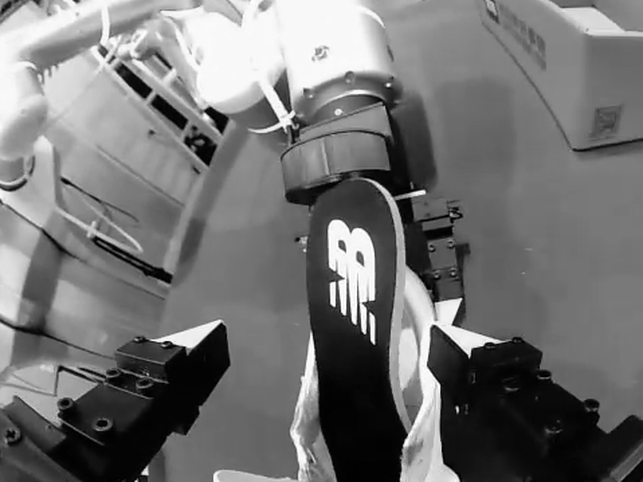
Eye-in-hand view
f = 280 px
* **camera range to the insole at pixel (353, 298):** 13.4 cm
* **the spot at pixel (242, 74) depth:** 23.4 cm
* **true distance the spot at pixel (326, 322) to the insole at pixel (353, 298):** 2.6 cm
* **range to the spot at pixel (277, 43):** 22.9 cm
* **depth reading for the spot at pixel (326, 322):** 14.9 cm
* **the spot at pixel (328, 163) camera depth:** 13.9 cm
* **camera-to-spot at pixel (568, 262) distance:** 17.3 cm
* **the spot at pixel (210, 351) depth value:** 9.7 cm
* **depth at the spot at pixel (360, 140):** 14.0 cm
